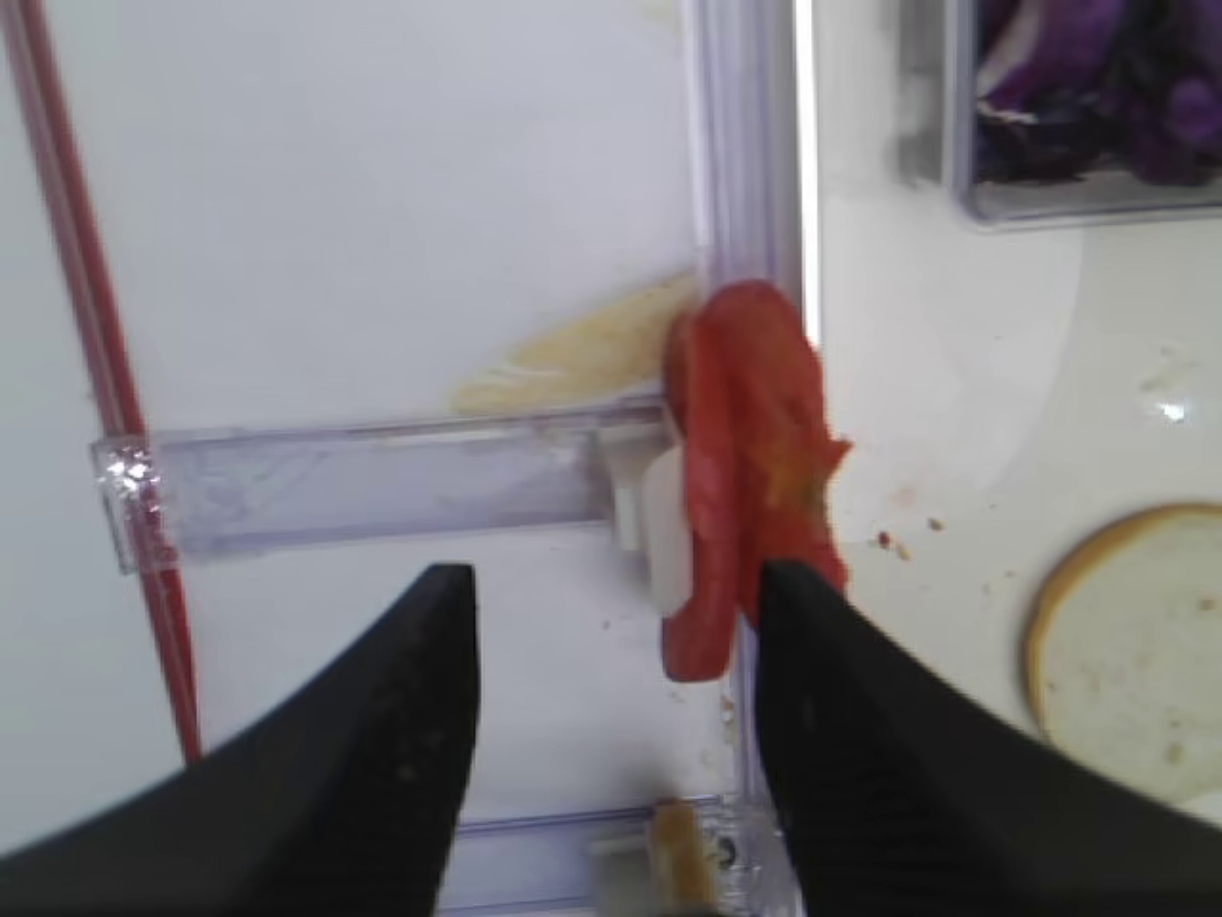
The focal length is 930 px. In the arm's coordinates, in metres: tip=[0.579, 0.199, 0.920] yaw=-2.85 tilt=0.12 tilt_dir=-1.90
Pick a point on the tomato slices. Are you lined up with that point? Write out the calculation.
Tomato slices: pixel (751, 467)
Where the gripper would land: (575, 376)
Error right in the image: about 0.040 m
Error up in the image: about -0.013 m
Image right, in the arm's axes = (cos(yaw), sin(yaw)) = (cos(-2.85), sin(-2.85)) = (-0.958, -0.287)
Image up, in the arm's axes = (-sin(yaw), cos(yaw)) = (0.287, -0.958)
Move = error right * image right + error up * image up = 0.040 * (-0.958, -0.287) + (-0.013) * (0.287, -0.958) = (-0.042, 0.001) m
New position = tip + move = (0.579, 0.199) + (-0.042, 0.001) = (0.537, 0.200) m
Distance to move = sqrt((-0.042)^2 + 0.001^2) = 0.042 m
Lined up (within 0.02 m)? 0.042 >= 0.02, so no
